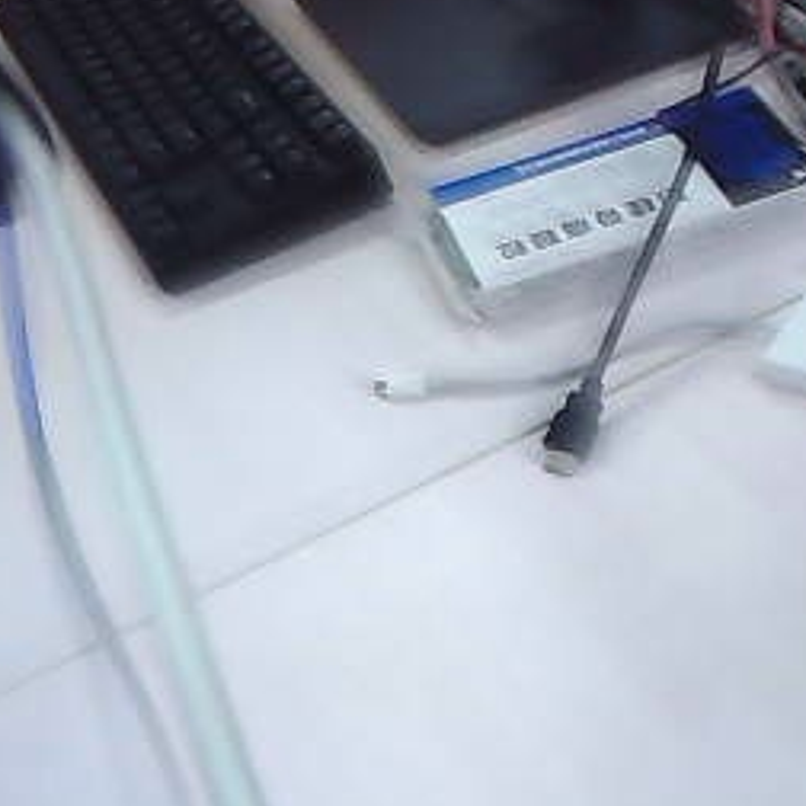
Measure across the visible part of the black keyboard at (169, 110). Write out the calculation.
Real span ≈ 13.1 cm
Endpoints: (89, 161), (276, 44)
Apparent span = √((276 − 89)² + (161 − 44)²) = 221 px
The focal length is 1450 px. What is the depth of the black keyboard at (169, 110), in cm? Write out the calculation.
Distance from the camera = focal length × real span / apparent span = 1450 × 13.1 / 221 = 86.0 cm
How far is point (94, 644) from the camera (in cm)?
61.4
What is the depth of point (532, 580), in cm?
60.6
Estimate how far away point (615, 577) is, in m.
0.60
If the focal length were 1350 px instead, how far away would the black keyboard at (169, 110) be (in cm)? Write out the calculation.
Distance from the camera = focal length × real span / apparent span = 1350 × 13.1 / 221 = 80.0 cm
